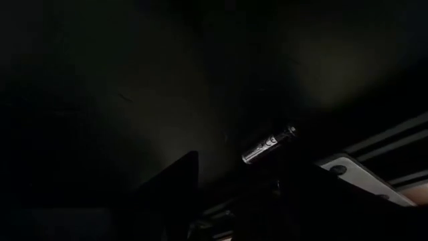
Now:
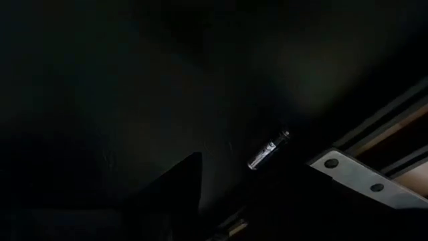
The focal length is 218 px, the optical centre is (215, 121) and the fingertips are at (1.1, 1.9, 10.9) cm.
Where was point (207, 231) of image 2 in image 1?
[191, 215]
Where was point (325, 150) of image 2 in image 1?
[336, 154]
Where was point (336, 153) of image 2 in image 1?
[346, 160]
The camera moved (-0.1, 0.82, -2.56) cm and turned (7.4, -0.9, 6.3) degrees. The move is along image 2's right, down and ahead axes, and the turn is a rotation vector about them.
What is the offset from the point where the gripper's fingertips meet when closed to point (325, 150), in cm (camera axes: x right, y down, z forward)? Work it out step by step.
Same point in image 1: (336, 154)
Lens distortion: small
Without the rotation = (336, 154) rotated by (-7.4, 0.9, -6.3) degrees = (348, 170)
Parallax in x = 348 - 325 = 23 px
Pixels from centre = 348 - 215 = 133 px
Depth = (focal length * move right - pixels from centre * move ahead) / parallax = (218 * (-0.1) - 133 * (-2.56)) / 23 = (-21.8 - (-340.48)) / 23 = 318.68 / 23 = 13.9 cm
Right of the camera = (x - centre x) * depth / focal length = (325 - 215) * 13.9 / 218 = 7.0 cm
Down from the camera = (y - centre y) * depth / focal length = (150 - 121) * 13.9 / 218 = 1.8 cm
From the fingertips = (right, down, depth) - fingertips = (7.0, 1.8, 13.9) - (1.1, 1.9, 10.9) = (5.9, -0.1, 3.0) cm
If I closed now, would that point be between the fingertips? no
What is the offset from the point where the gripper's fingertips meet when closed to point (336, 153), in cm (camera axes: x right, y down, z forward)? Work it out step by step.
Same point in image 1: (346, 160)
Lens distortion: small
Without the rotation = (346, 160) rotated by (-7.4, 0.9, -6.3) degrees = (360, 175)
Parallax in x = 360 - 336 = 24 px
Pixels from centre = 360 - 215 = 145 px
Depth = (focal length * move right - pixels from centre * move ahead) / parallax = (218 * (-0.1) - 145 * (-2.56)) / 24 = (-21.8 - (-371.2)) / 24 = 349.4 / 24 = 14.6 cm
Right of the camera = (x - centre x) * depth / focal length = (336 - 215) * 14.6 / 218 = 8.1 cm
Down from the camera = (y - centre y) * depth / focal length = (153 - 121) * 14.6 / 218 = 2.1 cm
From the fingertips = (right, down, depth) - fingertips = (8.1, 2.1, 14.6) - (1.1, 1.9, 10.9) = (7.0, 0.2, 3.7) cm
If I closed now, would that point be between the fingertips? no
